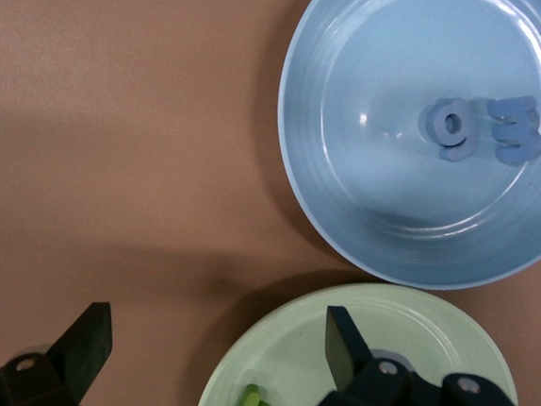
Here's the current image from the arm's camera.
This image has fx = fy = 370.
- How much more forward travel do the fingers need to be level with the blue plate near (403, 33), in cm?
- Looks like 5.6cm.
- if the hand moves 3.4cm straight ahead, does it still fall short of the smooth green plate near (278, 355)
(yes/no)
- yes
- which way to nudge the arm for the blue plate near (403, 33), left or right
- The answer is right.
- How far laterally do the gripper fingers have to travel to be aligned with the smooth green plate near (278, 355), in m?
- It comes to 0.033m right.
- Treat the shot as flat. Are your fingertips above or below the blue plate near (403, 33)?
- In the shot, the fingertips are below the blue plate near (403, 33).
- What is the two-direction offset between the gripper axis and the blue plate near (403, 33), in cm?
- Move 10.3cm right and 14.4cm up.
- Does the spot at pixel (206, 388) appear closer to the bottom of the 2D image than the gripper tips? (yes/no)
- Yes.
